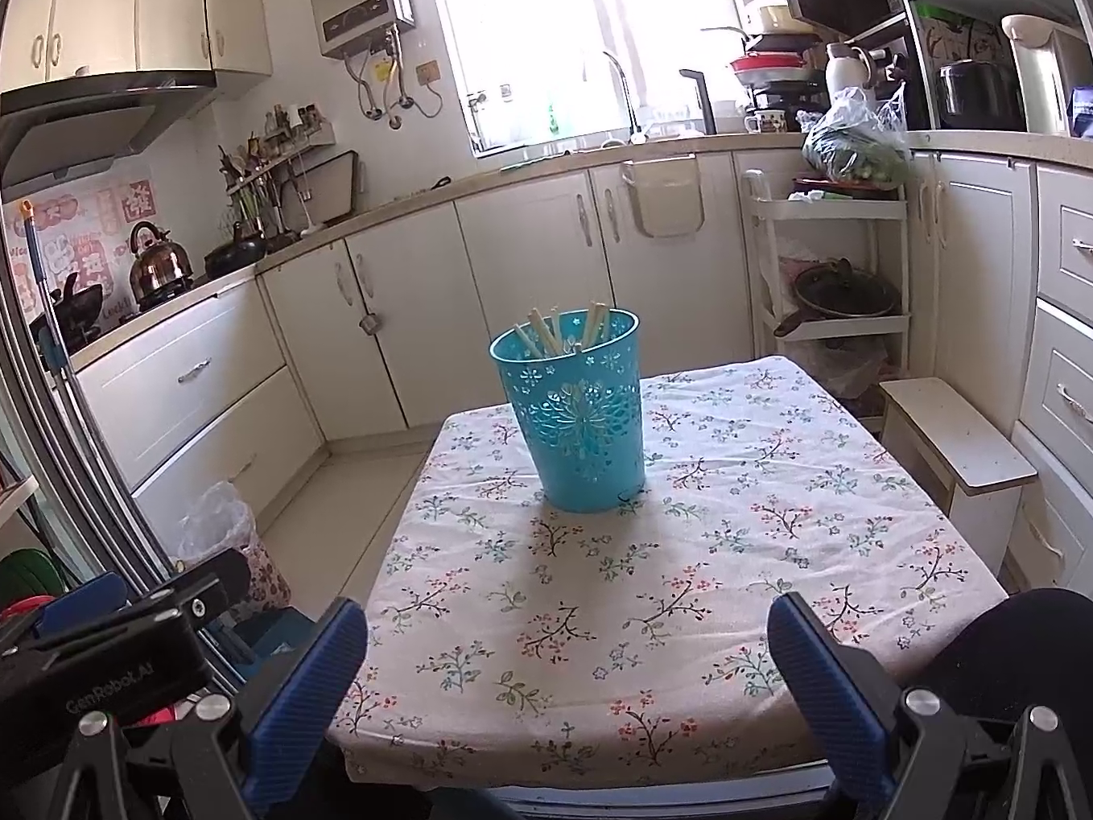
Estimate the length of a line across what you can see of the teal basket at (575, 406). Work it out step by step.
Physical size ≈ 10.5 cm
Opposite edges: (520, 427), (640, 404)
Size in pixels = sqrt((640 - 520)^2 + (427 - 404)^2) = 122 px
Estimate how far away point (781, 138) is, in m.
0.964
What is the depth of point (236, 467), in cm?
122.3
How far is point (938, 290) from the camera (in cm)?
79.4
